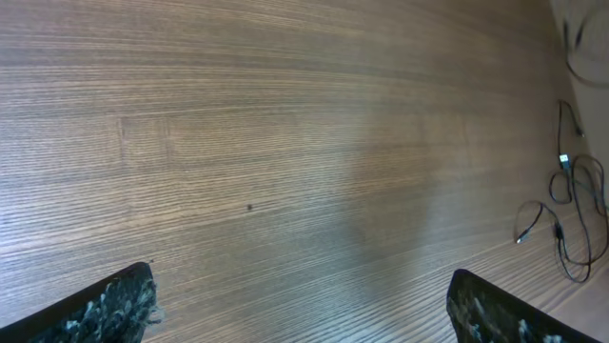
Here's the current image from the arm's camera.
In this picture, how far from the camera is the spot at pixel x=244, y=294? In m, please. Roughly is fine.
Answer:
About 0.29 m
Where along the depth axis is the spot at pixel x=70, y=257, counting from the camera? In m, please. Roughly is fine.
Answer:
About 0.23 m
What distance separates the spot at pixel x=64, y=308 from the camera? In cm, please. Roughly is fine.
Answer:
About 6 cm
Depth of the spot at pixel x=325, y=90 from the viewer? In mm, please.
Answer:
About 375 mm
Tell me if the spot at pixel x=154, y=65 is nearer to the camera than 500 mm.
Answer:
Yep
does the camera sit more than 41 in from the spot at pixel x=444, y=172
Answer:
Nope
